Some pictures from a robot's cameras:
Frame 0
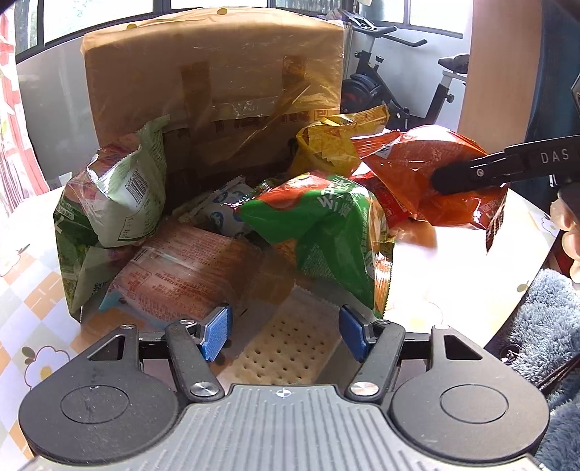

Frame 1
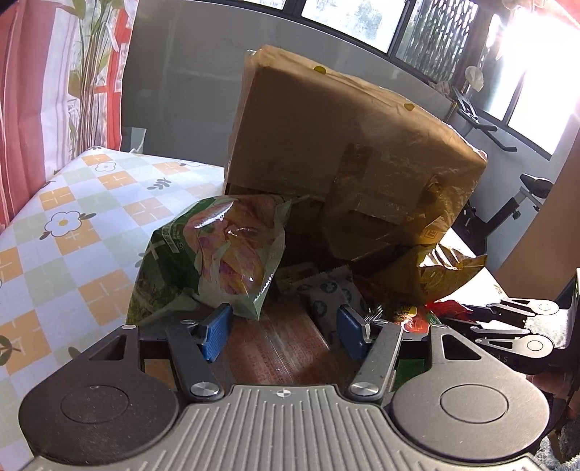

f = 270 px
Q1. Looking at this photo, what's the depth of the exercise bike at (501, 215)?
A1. 111.3 centimeters.

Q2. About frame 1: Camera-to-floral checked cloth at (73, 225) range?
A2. 26.7 centimeters.

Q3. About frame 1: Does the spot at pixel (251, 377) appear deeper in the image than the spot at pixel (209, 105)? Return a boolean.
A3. False

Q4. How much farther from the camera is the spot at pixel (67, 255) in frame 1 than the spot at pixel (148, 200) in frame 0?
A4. 4.3 centimeters.

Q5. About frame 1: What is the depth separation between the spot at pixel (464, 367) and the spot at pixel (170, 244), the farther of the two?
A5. 13.0 centimeters.

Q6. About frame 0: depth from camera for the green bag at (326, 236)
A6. 17.8 centimeters.

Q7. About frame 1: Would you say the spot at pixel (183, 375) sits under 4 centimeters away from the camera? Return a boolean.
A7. False

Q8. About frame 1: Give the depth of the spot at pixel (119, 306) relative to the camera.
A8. 21.7 centimeters.

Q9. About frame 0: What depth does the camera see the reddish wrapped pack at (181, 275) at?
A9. 17.0 centimeters.

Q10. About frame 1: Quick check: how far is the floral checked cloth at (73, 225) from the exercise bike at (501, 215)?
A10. 168.6 centimeters.

